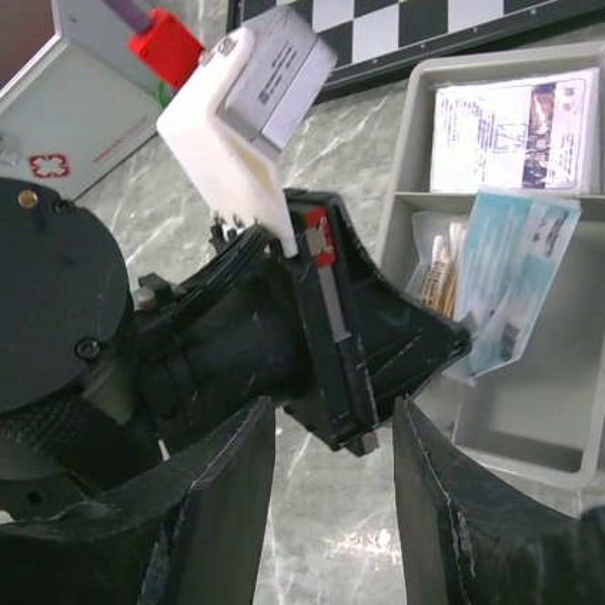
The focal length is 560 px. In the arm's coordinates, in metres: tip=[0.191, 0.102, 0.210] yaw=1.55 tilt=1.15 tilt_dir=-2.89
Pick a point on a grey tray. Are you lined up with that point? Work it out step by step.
Grey tray: pixel (530, 421)
Spot straight below the gripper: (525, 431)
Error right in the image ≈ 0.003 m
Error up in the image ≈ 0.005 m
Image right, in the arm's axes = (cos(yaw), sin(yaw)) = (cos(1.55), sin(1.55)) = (0.021, 1.000)
Image up, in the arm's axes = (-sin(yaw), cos(yaw)) = (-1.000, 0.021)
Move = error right × image right + error up × image up = 0.003 × (0.021, 1.000) + 0.005 × (-1.000, 0.021) = (-0.005, 0.003) m
Goal = tip + move = (0.191, 0.102) + (-0.005, 0.003) = (0.186, 0.105) m
Length of the move = √((-0.005)² + 0.003²) = 0.006 m
Lined up (within 0.02 m)? 0.006 < 0.02, so yes
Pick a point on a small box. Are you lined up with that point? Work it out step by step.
Small box: pixel (32, 92)
Spot straight below the gripper: (525, 431)
Error right in the image ≈ -0.341 m
Error up in the image ≈ 0.265 m
Image right, in the arm's axes = (cos(yaw), sin(yaw)) = (cos(1.55), sin(1.55)) = (0.021, 1.000)
Image up, in the arm's axes = (-sin(yaw), cos(yaw)) = (-1.000, 0.021)
Move = error right × image right + error up × image up = -0.341 × (0.021, 1.000) + 0.265 × (-1.000, 0.021) = (-0.272, -0.335) m
Goal = tip + move = (0.191, 0.102) + (-0.272, -0.335) = (-0.081, -0.233) m
Length of the move = √((-0.272)² + (-0.335)²) = 0.432 m
Lined up (within 0.02 m)? 0.432 ≥ 0.02, so no
